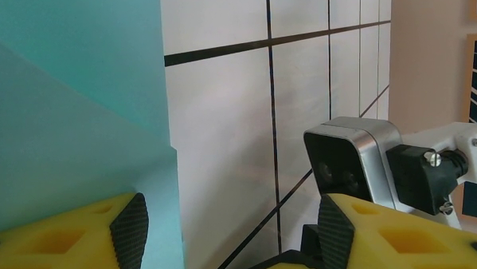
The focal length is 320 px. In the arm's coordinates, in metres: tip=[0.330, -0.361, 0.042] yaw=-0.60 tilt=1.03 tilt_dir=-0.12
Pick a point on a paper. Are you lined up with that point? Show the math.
Paper: at (54, 99)
Where the gripper would land, going straight down: (166, 188)
Offset right in the picture ~ -0.038 m
Offset up in the picture ~ 0.033 m
Picture right, in the arm's axes = (cos(yaw), sin(yaw)) = (cos(-0.60), sin(-0.60)) = (0.825, -0.565)
Picture up, in the arm's axes = (-sin(yaw), cos(yaw)) = (0.565, 0.825)
Move = offset right * picture right + offset up * picture up = -0.038 * (0.825, -0.565) + 0.033 * (0.565, 0.825) = (-0.013, 0.049) m
Goal = tip + move = (0.330, -0.361) + (-0.013, 0.049) = (0.317, -0.312) m
Distance to move = sqrt((-0.013)**2 + 0.049**2) = 0.051 m
Lined up (within 0.02 m)? 0.051 >= 0.02, so no
